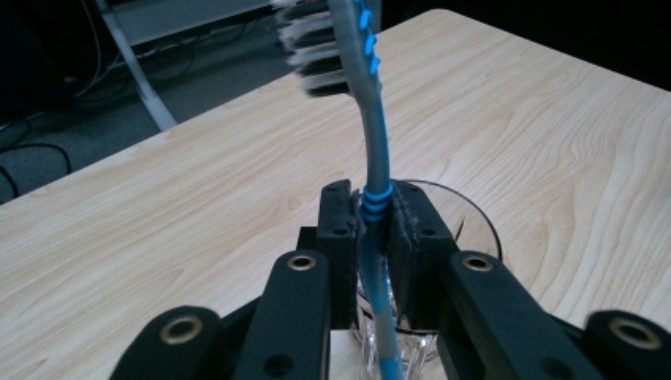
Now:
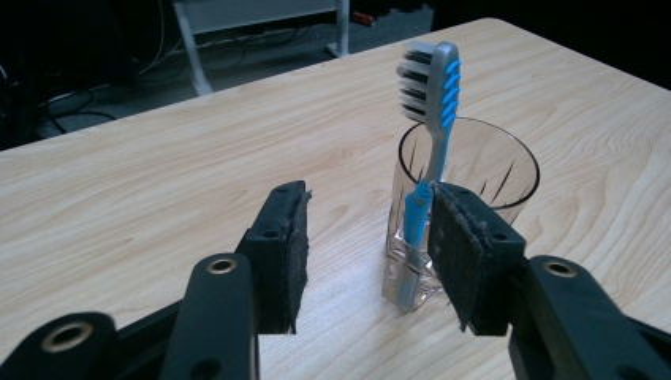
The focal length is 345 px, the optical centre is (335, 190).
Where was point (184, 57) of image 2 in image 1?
[127, 70]
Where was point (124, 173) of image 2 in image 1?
[34, 268]
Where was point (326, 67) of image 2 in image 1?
[264, 92]
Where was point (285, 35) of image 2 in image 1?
[233, 32]
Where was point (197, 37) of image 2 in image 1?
[136, 48]
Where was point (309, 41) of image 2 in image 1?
[259, 36]
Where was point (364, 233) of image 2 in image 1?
hidden
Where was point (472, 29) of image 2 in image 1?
[419, 25]
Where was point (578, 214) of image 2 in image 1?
[549, 244]
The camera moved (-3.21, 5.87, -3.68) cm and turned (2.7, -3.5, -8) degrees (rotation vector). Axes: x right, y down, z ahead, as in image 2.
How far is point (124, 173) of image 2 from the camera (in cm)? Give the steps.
Same point in image 1: (34, 268)
Lens distortion: small
With the camera's turn undone = (34, 268) rotated by (-2.7, 3.5, 8) degrees = (58, 241)
Disparity in y = 241 - 173 = 68 px
Pixels from centre = 241 - 190 = 51 px
Depth = (focal length * move down - pixels from centre * move ahead) / disparity = (345 * 5.87 - 51 * (-3.68)) / 68 = (2025.15 - (-187.68)) / 68 = 2212.83 / 68 = 32.5 cm
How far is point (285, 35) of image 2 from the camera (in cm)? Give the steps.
Same point in image 1: (233, 32)
Lens distortion: small
With the camera's turn undone = (233, 32) rotated by (-2.7, 3.5, 8) degrees = (278, 43)
Disparity in y = 43 - 35 = 8 px, too small to triangulate
Depth by eye ≈ 197.6 cm
